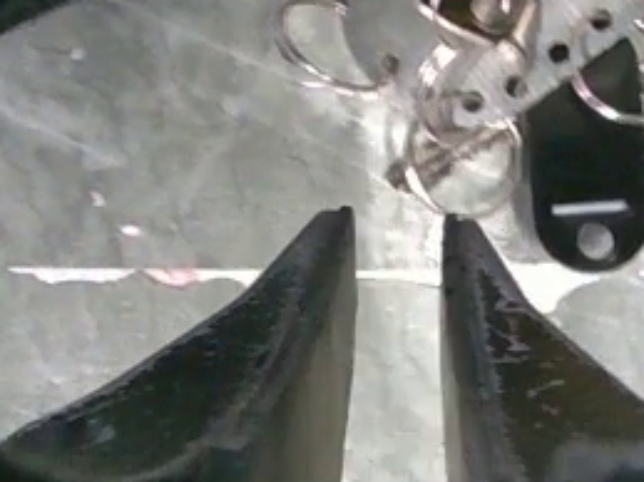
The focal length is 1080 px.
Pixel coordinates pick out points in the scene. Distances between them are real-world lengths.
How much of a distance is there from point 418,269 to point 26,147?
0.081m

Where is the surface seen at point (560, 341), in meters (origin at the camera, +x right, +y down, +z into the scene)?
(0.022, 0.009, 0.097)

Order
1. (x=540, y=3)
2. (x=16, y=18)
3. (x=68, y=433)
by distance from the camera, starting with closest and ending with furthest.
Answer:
(x=68, y=433) → (x=16, y=18) → (x=540, y=3)

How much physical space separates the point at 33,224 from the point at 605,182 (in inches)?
4.41

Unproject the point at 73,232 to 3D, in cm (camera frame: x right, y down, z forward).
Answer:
(-4.8, -0.2, 21.9)

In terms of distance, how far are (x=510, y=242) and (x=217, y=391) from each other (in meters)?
0.127

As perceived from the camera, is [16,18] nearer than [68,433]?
No

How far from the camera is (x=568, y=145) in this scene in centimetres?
19.9

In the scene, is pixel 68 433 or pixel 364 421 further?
pixel 364 421

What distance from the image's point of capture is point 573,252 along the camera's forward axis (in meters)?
0.200

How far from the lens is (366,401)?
0.214 metres

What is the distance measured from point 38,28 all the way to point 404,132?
7.5 centimetres

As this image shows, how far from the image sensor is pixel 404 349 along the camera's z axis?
212 mm

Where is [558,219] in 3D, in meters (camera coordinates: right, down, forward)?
(0.045, -0.004, 0.199)

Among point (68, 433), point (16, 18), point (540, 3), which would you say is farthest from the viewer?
point (540, 3)

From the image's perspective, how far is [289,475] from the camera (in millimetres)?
87

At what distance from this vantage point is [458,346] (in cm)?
9.7

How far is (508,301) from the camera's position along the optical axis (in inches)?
4.26

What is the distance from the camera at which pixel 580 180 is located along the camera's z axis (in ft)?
0.652

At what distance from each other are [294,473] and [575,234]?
4.76 inches

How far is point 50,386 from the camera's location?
223mm

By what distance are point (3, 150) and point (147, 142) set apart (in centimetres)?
2.9
